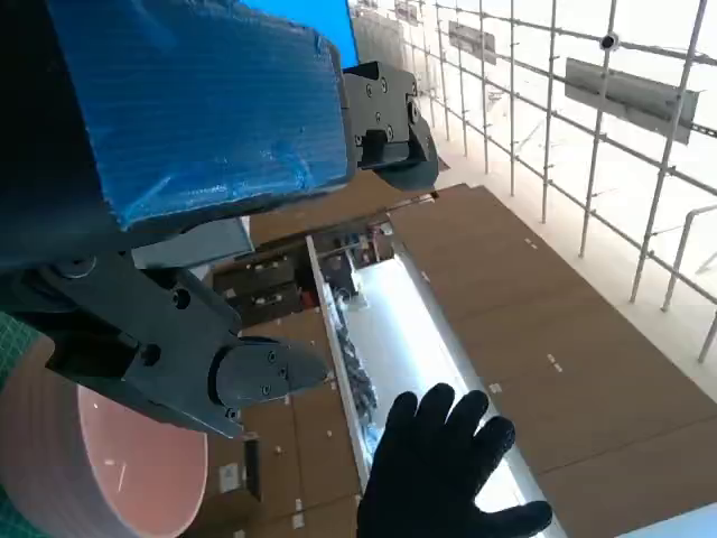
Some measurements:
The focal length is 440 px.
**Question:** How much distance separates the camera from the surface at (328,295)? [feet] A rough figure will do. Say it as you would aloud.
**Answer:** Ten feet

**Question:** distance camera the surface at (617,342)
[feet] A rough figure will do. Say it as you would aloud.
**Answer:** Seven feet

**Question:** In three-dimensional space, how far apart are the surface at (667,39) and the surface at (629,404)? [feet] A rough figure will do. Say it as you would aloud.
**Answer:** Six feet

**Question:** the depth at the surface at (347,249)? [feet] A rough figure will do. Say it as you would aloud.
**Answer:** Eleven feet

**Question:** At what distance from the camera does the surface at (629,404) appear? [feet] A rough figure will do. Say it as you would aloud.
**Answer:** Six feet

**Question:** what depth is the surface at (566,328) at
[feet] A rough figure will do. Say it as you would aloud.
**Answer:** Eight feet

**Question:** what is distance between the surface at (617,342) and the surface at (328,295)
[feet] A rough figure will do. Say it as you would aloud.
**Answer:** Six feet

